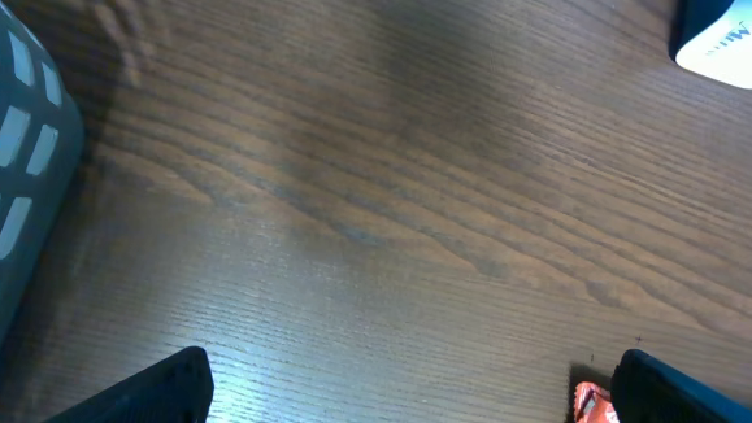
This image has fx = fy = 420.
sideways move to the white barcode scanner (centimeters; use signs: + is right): +22.6
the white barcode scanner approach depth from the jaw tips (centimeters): 23.3
